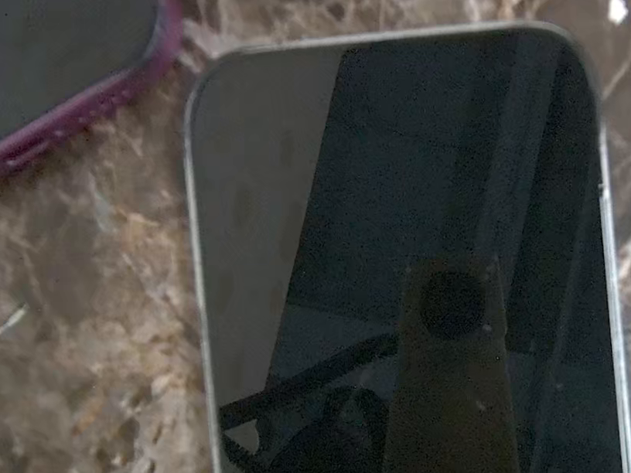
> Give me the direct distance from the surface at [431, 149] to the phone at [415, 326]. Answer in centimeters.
2.8 cm
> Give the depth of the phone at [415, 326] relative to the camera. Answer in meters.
0.087 m
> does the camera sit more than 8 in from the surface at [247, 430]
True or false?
false
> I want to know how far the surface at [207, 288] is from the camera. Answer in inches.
3.9 in
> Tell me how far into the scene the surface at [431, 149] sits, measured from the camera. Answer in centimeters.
8.9 cm
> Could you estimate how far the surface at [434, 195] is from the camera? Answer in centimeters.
8.9 cm
